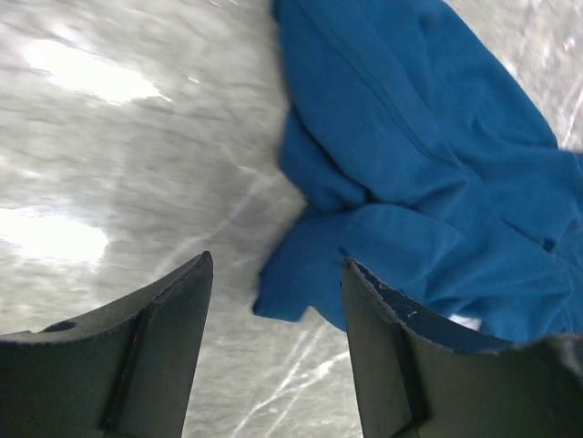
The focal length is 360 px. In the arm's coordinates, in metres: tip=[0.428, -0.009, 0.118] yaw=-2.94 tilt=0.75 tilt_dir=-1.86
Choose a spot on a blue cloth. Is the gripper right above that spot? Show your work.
Blue cloth: at (432, 172)
Where the gripper would land: (221, 214)
Offset right in the image ≈ 0.150 m
Offset up in the image ≈ 0.026 m
Image right, in the arm's axes = (cos(yaw), sin(yaw)) = (cos(-2.94), sin(-2.94)) = (-0.980, -0.200)
Image up, in the arm's axes = (-sin(yaw), cos(yaw)) = (0.200, -0.980)
Move = offset right * image right + offset up * image up = 0.150 * (-0.980, -0.200) + 0.026 * (0.200, -0.980) = (-0.142, -0.055) m
Target = tip + move = (0.428, -0.009) + (-0.142, -0.055) = (0.286, -0.064) m
Distance to move = sqrt((-0.142)^2 + (-0.055)^2) = 0.152 m
Lined up (within 0.02 m)? 0.152 >= 0.02, so no
